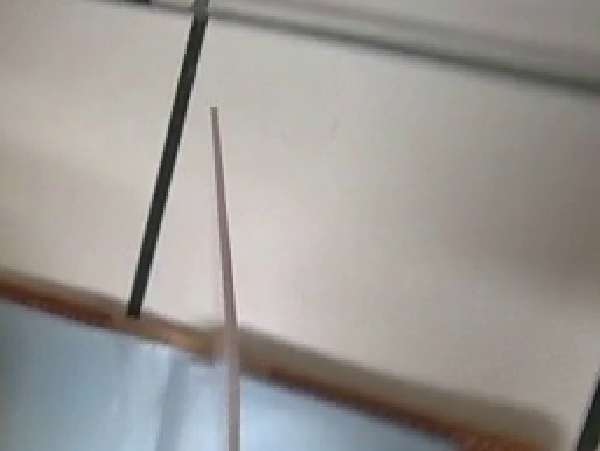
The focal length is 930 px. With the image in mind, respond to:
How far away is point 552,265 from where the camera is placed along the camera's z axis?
0.166m

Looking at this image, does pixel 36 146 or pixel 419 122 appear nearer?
pixel 419 122

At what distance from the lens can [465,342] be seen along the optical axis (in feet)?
0.565

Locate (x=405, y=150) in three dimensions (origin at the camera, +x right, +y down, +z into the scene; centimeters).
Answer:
(1.9, -1.4, 17.9)

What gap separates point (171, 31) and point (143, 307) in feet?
0.200

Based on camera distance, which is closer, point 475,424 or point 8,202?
point 475,424

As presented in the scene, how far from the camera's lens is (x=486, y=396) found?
6.69 inches

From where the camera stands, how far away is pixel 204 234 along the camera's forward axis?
0.198 metres

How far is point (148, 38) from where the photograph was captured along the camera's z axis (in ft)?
0.678

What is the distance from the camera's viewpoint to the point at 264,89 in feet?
0.633

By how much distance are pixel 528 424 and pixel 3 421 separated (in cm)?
12.2

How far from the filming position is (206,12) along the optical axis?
199mm

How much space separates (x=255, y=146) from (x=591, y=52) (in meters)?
0.067

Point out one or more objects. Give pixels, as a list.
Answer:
- thin card (232,438)

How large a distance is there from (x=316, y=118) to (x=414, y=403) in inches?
2.33

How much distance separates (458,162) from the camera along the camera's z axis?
17.4cm

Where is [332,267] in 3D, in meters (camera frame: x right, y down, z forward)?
(0.006, 0.009, 0.185)

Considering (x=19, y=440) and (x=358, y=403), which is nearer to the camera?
(x=358, y=403)
